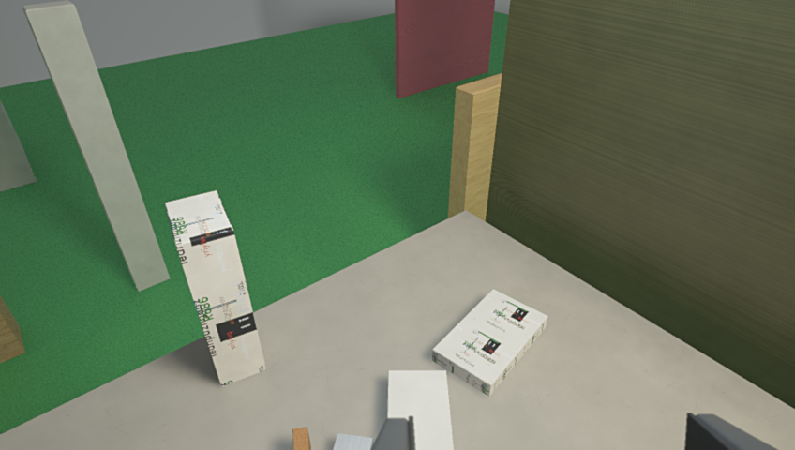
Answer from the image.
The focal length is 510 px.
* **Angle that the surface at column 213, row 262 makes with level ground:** 90 deg
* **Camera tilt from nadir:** 55 deg
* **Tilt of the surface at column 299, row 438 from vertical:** 90 deg
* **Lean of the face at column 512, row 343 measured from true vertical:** 90 deg
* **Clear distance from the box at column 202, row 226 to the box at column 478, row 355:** 20.5 centimeters
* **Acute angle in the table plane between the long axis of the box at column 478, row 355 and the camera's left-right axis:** 50 deg
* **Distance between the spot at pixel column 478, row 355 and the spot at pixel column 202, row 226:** 34.9 centimeters
